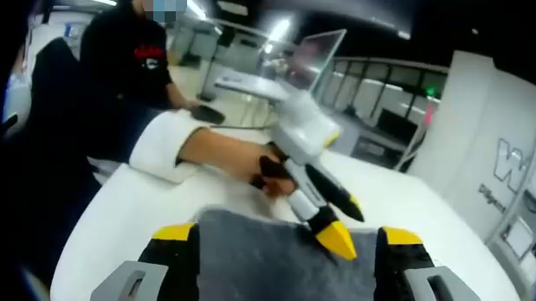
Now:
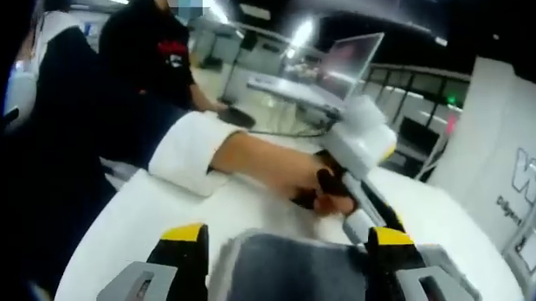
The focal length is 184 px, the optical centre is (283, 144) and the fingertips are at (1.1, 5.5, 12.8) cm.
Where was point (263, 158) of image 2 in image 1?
[225, 149]
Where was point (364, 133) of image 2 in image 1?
[303, 124]
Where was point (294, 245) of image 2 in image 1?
[247, 220]
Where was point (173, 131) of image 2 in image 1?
[148, 130]
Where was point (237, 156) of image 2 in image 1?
[202, 150]
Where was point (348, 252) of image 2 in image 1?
[296, 229]
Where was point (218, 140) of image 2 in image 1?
[184, 136]
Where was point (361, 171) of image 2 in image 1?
[302, 157]
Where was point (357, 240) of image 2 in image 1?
[300, 218]
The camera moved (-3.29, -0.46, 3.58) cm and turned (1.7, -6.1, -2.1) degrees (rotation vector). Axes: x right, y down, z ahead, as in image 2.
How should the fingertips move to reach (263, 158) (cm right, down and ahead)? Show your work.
Match in image 1: (225, 149)
Lens distortion: too large to triangulate
Depth by eye ≈ 22.3 cm
Right of the camera = (x − centre x) × depth / focal length = (263 − 283) × 22.3 / 184 = -2.4 cm
Down from the camera = (y − centre y) × depth / focal length = (158 − 144) × 22.3 / 184 = 1.7 cm
Offset = (right, down, depth) − fingertips = (-2.4, 1.7, 22.3) − (1.1, 5.5, 12.8) = (-3.5, -3.8, 9.5) cm
Is that point where the fingertips would close? no
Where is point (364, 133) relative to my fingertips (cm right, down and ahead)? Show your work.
Match in image 1: (303, 124)
Lens distortion: too large to triangulate
Depth by eye ≈ 17.7 cm
Right of the camera ≈ 8.4 cm
Down from the camera ≈ -1.1 cm
Offset = (right, down, depth) − fingertips = (8.4, -1.1, 17.7) − (1.1, 5.5, 12.8) = (7.3, -6.6, 4.9) cm
Is that point where the fingertips would close? no
